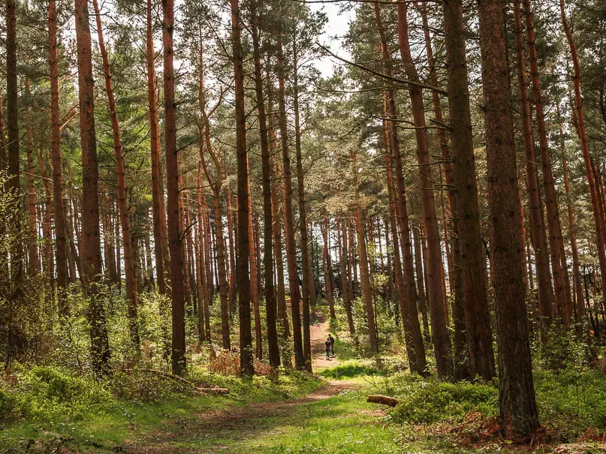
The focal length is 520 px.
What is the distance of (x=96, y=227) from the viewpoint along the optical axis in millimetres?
13881

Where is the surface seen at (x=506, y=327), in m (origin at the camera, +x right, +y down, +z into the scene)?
(2.82, 1.39, 7.05)

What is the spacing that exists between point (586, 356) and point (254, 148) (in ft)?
62.4

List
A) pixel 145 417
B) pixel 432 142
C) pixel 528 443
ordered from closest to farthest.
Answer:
1. pixel 528 443
2. pixel 145 417
3. pixel 432 142

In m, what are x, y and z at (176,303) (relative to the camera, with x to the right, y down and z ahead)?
(-3.59, 2.19, 15.09)

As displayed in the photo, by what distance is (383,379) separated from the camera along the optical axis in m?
20.3

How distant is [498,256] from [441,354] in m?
7.96

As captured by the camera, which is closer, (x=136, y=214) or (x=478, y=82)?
(x=478, y=82)

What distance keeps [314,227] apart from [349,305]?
23.4m

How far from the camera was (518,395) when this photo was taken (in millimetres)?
6975

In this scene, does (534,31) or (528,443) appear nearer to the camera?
(528,443)

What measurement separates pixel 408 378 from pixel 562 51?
13.2 meters

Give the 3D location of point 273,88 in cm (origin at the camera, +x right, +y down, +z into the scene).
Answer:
(-122, -589, 2287)

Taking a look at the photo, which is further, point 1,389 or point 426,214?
point 426,214

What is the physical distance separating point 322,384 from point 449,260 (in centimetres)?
929

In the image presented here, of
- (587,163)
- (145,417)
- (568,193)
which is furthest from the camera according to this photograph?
(568,193)

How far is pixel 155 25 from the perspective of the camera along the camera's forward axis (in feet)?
59.1

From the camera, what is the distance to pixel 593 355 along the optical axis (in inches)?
641

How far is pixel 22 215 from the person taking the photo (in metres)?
12.0

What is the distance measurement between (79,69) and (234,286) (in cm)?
4185

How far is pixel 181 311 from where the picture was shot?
1527 centimetres

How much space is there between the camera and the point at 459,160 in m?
10.3

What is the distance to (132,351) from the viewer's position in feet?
44.0
